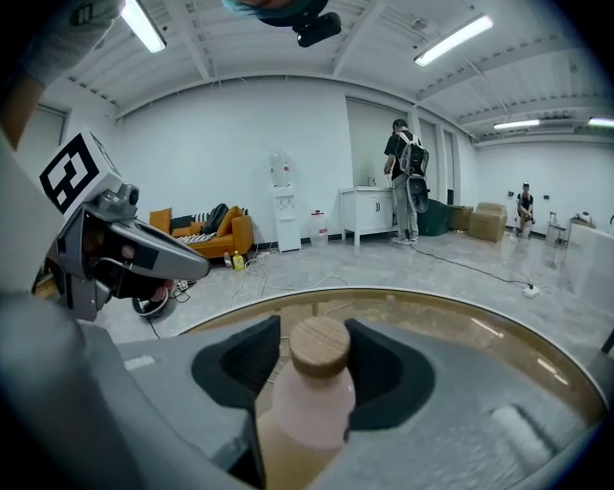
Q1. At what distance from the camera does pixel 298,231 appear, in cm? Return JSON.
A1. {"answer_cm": 204.2}

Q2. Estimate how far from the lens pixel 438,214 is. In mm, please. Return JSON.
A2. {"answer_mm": 2112}

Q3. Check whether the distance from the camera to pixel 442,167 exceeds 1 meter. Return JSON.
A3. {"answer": true}

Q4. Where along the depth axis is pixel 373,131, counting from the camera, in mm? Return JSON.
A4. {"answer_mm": 2198}

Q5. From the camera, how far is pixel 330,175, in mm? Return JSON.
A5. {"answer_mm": 2171}

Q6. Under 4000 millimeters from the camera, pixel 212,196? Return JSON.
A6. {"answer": true}

